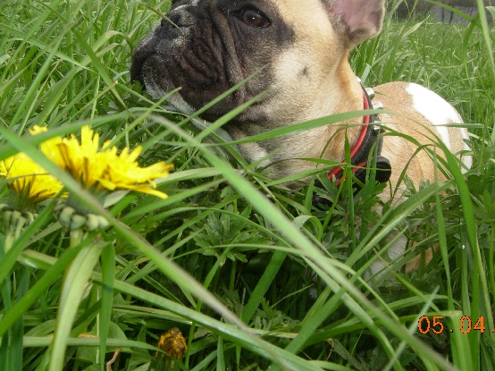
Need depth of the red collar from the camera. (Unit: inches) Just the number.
21.7
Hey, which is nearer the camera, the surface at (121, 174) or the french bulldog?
surface at (121, 174)
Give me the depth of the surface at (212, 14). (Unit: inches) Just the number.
25.0
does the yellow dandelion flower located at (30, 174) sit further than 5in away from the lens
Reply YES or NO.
YES.
